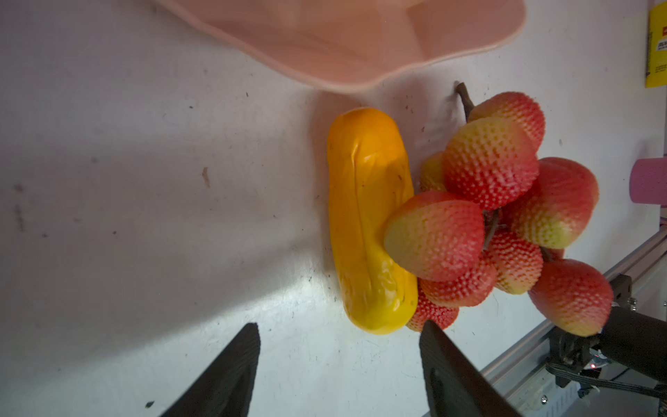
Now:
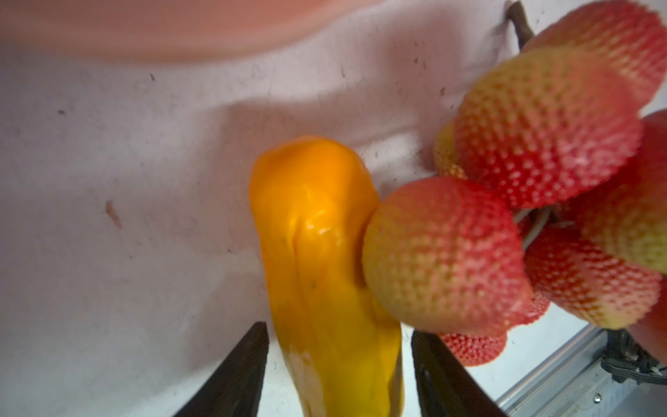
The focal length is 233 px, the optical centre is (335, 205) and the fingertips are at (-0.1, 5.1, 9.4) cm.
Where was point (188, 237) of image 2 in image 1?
[250, 201]
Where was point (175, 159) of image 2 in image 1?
[251, 147]
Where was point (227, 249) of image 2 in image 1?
[273, 215]
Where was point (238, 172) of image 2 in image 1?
[288, 162]
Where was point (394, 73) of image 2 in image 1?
[393, 113]
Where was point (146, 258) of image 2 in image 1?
[220, 211]
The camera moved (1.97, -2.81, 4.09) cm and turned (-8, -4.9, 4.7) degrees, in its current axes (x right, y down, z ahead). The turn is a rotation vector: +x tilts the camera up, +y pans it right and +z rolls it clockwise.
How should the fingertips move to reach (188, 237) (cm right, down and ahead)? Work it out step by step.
Match in image 1: (250, 201)
Lens distortion: small
Corrected for the turn = (250, 201) rotated by (8, 4.9, -4.7) degrees = (270, 175)
Shift in x = 270 - 188 = 82 px
Pixels from centre = 270 - 335 = -65 px
Depth = (focal length * move right - pixels from centre * move ahead) / shift = (233 * 1.97 - (-65) * 4.09) / 82 = (459.01 - (-265.85)) / 82 = 724.86 / 82 = 8.8 cm
Right of the camera = (x - centre x) * depth / focal length = (188 - 335) * 8.8 / 233 = -5.6 cm
Down from the camera = (y - centre y) * depth / focal length = (237 - 205) * 8.8 / 233 = 1.2 cm
From the fingertips = (right, down, depth) - fingertips = (-5.6, 1.2, 8.8) - (-0.1, 5.1, 9.4) = (-5.5, -3.9, -0.6) cm
If I closed now, would that point be between the fingertips? no
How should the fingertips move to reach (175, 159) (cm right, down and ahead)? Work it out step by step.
Match in image 1: (251, 147)
Lens distortion: small
Corrected for the turn = (251, 147) rotated by (8, 4.9, -4.7) degrees = (264, 120)
Shift in x = 264 - 175 = 89 px
Pixels from centre = 264 - 335 = -71 px
Depth = (focal length * move right - pixels from centre * move ahead) / shift = (233 * 1.97 - (-71) * 4.09) / 89 = (459.01 - (-290.39)) / 89 = 749.4 / 89 = 8.4 cm
Right of the camera = (x - centre x) * depth / focal length = (175 - 335) * 8.4 / 233 = -5.8 cm
Down from the camera = (y - centre y) * depth / focal length = (159 - 205) * 8.4 / 233 = -1.7 cm
From the fingertips = (right, down, depth) - fingertips = (-5.8, -1.7, 8.4) - (-0.1, 5.1, 9.4) = (-5.7, -6.8, -1.0) cm
If I closed now, would that point be between the fingertips? no
